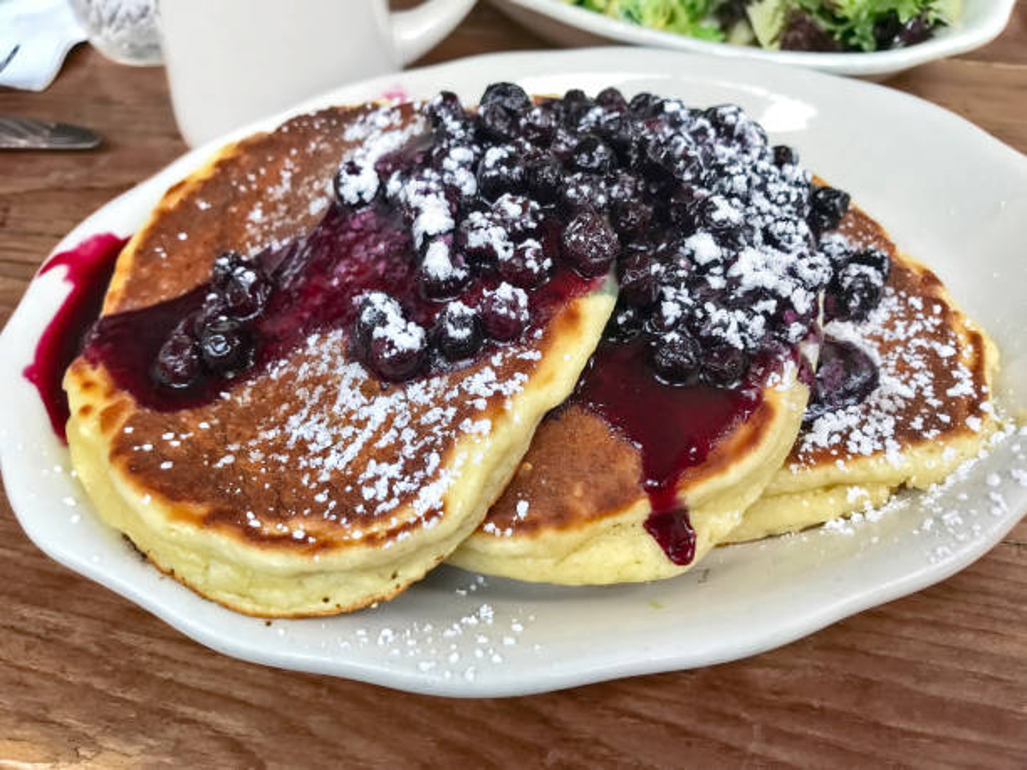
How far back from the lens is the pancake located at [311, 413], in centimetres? around 38.4 cm
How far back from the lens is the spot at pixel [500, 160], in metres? around 0.400 m
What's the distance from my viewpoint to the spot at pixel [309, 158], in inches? around 18.1 in
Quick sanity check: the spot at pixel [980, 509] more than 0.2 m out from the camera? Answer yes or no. yes
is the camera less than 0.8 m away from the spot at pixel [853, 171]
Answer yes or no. yes
